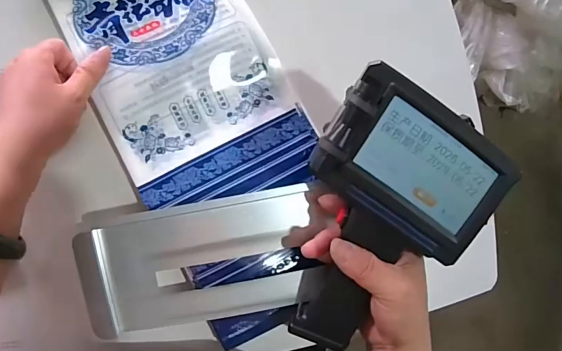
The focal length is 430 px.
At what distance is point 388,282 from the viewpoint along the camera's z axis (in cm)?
29.4

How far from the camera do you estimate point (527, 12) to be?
0.854 meters

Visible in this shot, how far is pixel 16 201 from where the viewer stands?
9.85 inches

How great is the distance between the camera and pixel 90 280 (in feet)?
0.989

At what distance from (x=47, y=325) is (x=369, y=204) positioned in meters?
0.287

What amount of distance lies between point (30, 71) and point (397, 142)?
0.872 ft

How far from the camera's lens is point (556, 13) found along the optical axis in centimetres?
77.8

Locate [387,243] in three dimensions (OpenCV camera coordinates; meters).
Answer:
(0.081, 0.050, 0.312)

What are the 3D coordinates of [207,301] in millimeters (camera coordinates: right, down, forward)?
(-59, 105, 343)

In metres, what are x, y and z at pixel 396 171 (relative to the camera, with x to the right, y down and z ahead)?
(0.081, -0.003, 0.293)

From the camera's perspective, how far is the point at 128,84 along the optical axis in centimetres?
32.6

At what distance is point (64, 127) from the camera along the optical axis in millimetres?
272

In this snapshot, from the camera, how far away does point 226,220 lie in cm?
33.9

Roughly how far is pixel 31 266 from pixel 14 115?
14.5 cm

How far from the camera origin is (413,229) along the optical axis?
0.987 ft
